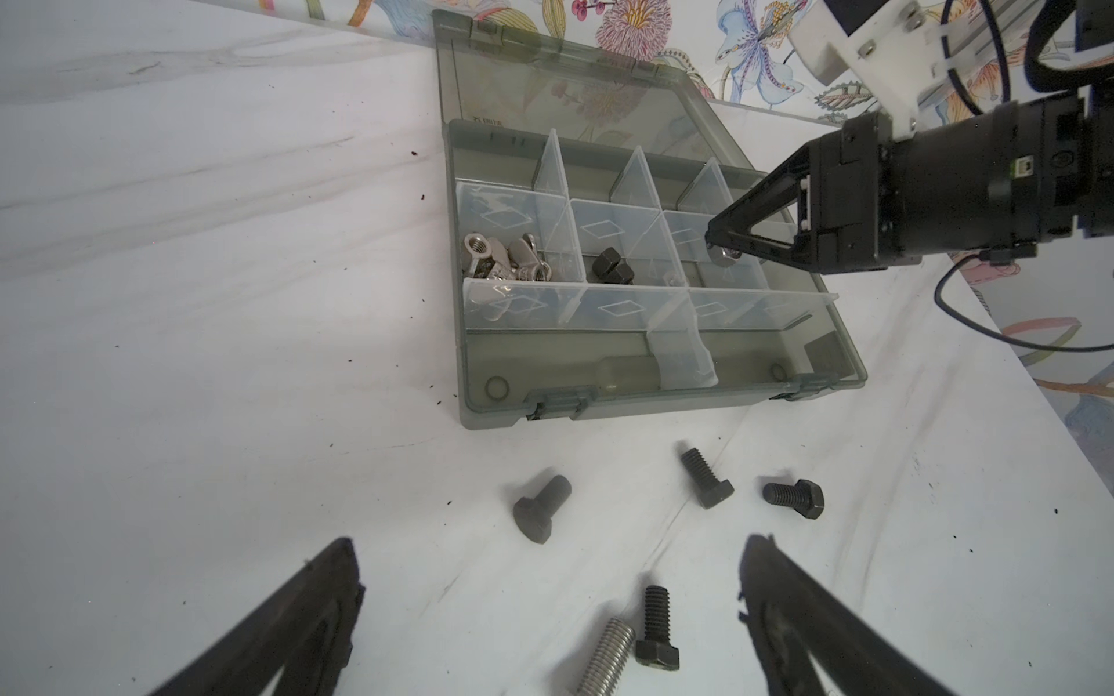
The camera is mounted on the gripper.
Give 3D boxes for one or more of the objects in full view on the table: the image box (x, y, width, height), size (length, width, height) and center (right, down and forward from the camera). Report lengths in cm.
- black hex bolt: [635, 585, 45, 86]; [3.2, 1.8, 2.2]; [5.1, 13.9, 21.6] cm
- black hex bolt: [513, 475, 58, 69]; [3.5, 2.2, 2.1]; [-0.9, 8.1, 22.3] cm
- black hex bolt: [681, 448, 53, 61]; [3.2, 1.8, 2.1]; [9.3, 7.9, 26.0] cm
- black hex bolt: [763, 480, 61, 39]; [3.4, 2.1, 2.1]; [16.0, 9.7, 27.6] cm

